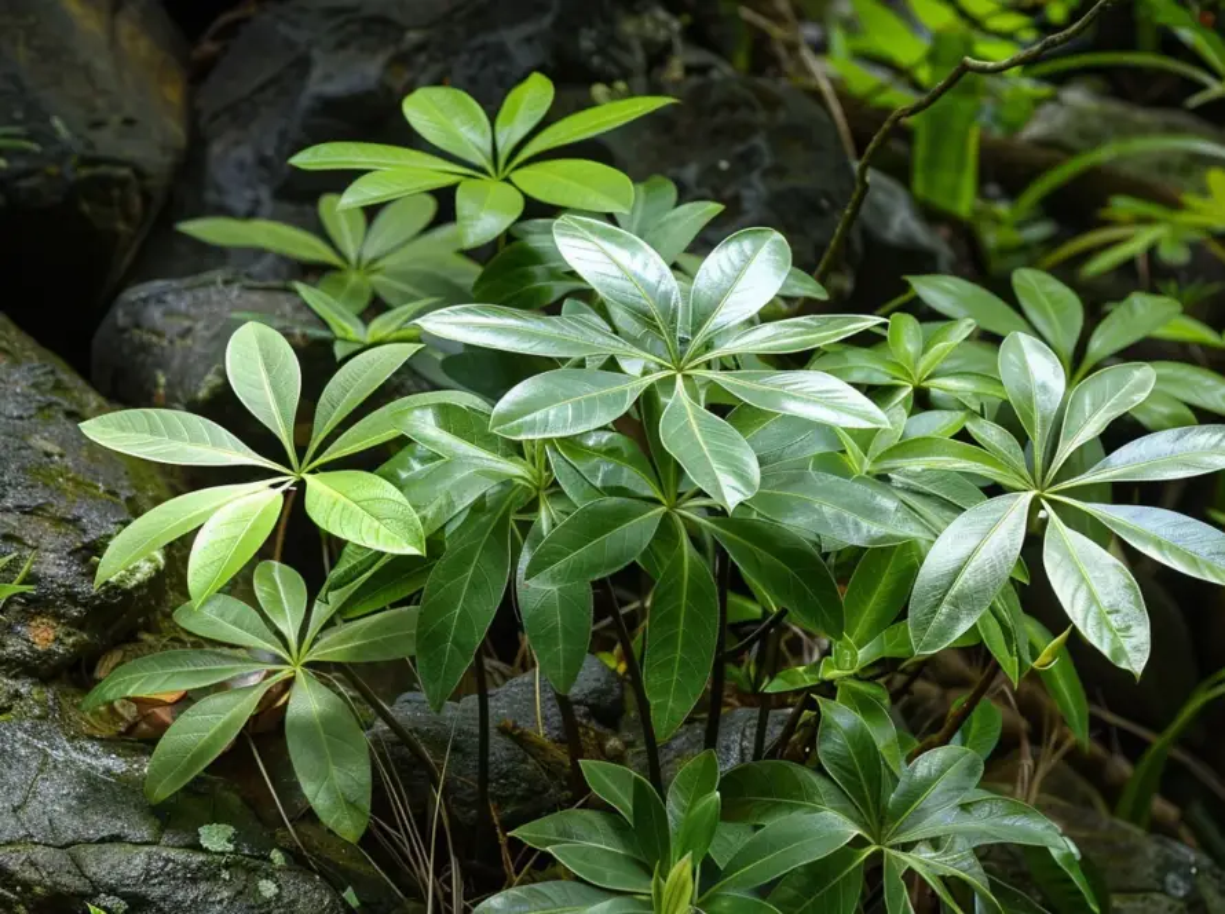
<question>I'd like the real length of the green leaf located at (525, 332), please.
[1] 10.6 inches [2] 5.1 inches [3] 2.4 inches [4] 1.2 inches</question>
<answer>2</answer>
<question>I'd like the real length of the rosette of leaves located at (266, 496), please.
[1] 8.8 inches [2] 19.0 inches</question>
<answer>1</answer>
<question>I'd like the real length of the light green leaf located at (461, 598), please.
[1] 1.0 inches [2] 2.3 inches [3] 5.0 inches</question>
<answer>3</answer>
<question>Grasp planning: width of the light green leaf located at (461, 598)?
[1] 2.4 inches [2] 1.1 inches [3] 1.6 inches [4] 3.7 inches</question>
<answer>3</answer>
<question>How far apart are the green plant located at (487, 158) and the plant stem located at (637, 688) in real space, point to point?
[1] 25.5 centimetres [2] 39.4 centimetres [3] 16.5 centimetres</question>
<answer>2</answer>
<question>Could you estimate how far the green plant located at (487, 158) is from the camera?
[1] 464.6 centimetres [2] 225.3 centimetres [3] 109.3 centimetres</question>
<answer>3</answer>
